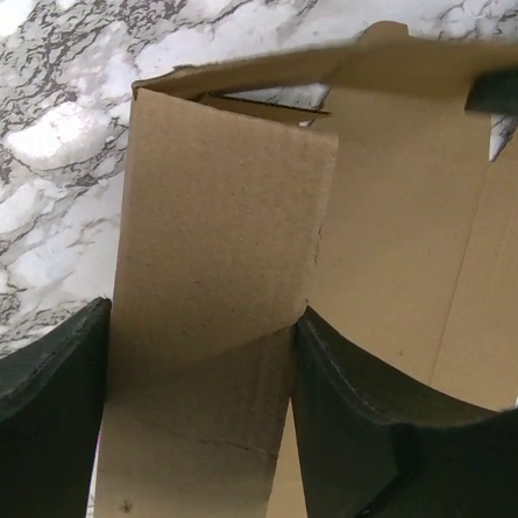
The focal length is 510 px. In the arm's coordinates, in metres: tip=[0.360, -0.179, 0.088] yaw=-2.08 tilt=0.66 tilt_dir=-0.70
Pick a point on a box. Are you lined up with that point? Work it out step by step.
Box: at (356, 215)
Going straight down, the gripper lands at: (197, 308)
Gap right in the picture: about 0.079 m
Gap up in the picture: about 0.014 m
Picture right, in the arm's axes = (cos(yaw), sin(yaw)) = (cos(-2.08), sin(-2.08)) = (-0.487, -0.873)
Picture up, in the arm's axes = (-sin(yaw), cos(yaw)) = (0.873, -0.487)
Move = gap right * picture right + gap up * picture up = 0.079 * (-0.487, -0.873) + 0.014 * (0.873, -0.487) = (-0.026, -0.076) m
Goal = tip + move = (0.360, -0.179) + (-0.026, -0.076) = (0.334, -0.255) m
Length of the move = sqrt((-0.026)^2 + (-0.076)^2) = 0.080 m
Lined up (within 0.02 m)? 0.080 >= 0.02, so no
